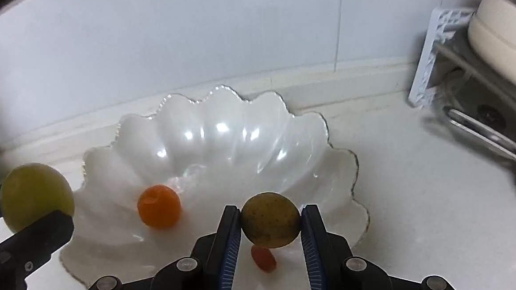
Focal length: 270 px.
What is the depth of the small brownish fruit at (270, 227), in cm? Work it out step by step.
Real span ~ 2.6 cm
Edge pixels: (270, 192), (270, 249)
Span in pixels = 249 - 192 = 57 px
Depth = focal length * real span / span in pixels = 270 * 2.6 / 57 = 12.3 cm
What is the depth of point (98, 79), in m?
0.297
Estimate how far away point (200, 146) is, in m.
0.323
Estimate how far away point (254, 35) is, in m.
0.319
